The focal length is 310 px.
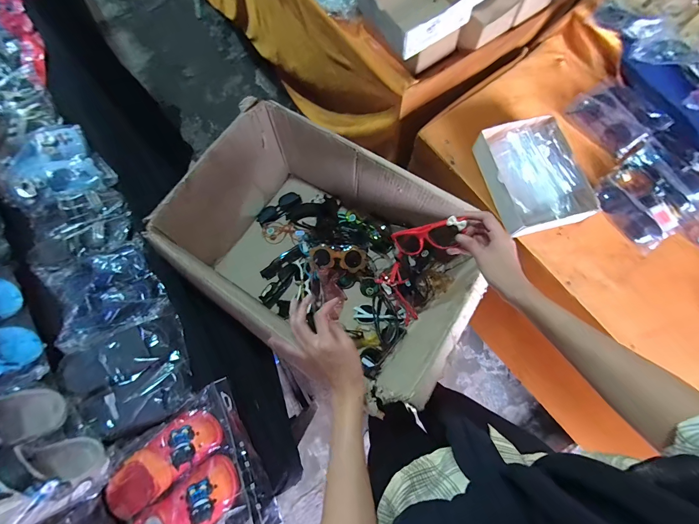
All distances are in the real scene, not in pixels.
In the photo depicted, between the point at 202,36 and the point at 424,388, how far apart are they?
205.8cm

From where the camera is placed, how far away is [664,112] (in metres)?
0.623

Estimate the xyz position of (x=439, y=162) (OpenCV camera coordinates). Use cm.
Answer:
(19.1, -20.9, 66.0)

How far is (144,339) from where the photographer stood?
536 millimetres

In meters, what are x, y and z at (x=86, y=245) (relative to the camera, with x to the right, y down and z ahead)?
(-0.486, -0.031, 0.580)

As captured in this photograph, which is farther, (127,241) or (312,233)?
(312,233)

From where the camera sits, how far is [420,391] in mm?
469

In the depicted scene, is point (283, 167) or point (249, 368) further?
point (283, 167)

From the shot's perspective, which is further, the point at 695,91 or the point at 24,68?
the point at 24,68

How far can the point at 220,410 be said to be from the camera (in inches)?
20.94

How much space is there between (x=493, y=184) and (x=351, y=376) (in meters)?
0.436

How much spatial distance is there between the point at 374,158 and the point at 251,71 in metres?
1.376

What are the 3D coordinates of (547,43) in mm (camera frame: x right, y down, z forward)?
(448, -493, 707)

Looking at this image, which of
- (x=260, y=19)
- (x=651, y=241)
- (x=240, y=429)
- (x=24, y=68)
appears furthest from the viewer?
(x=260, y=19)

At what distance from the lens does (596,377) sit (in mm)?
341

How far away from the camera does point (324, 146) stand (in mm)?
640

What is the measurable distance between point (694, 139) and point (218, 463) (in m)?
1.042

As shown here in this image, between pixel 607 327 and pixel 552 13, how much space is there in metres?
0.694

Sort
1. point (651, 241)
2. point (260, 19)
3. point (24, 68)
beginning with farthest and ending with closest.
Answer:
1. point (260, 19)
2. point (24, 68)
3. point (651, 241)

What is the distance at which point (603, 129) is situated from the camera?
64.5cm

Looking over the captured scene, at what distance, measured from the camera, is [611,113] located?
63.7 centimetres

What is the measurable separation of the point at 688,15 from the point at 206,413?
1161 millimetres

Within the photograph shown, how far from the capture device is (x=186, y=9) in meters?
1.723
